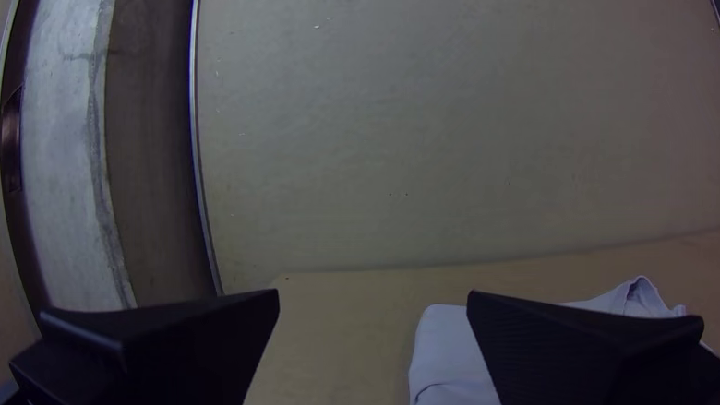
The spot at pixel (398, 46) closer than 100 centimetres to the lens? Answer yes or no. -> yes
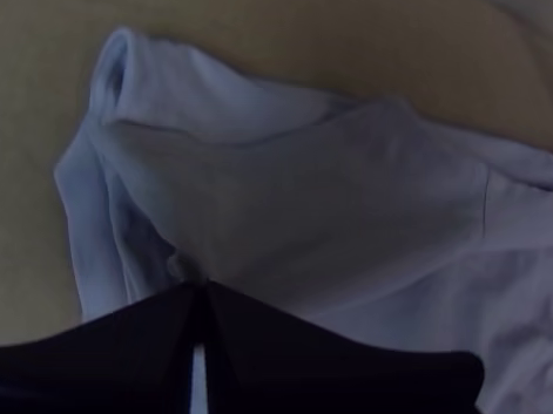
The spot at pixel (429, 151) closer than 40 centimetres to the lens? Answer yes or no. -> yes
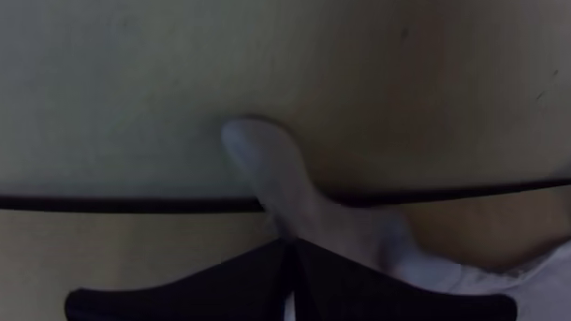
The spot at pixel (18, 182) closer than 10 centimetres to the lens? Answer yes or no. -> no
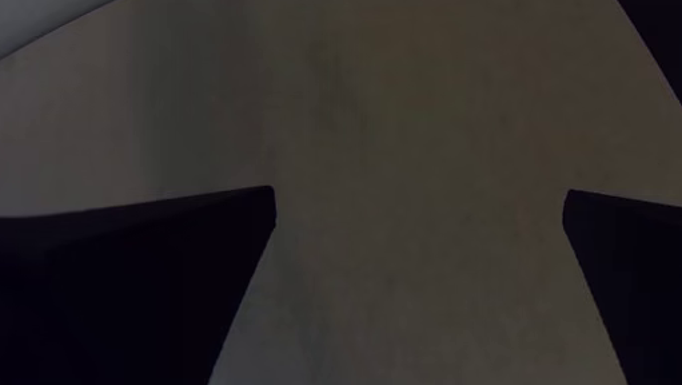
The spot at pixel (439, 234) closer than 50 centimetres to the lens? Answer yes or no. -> yes
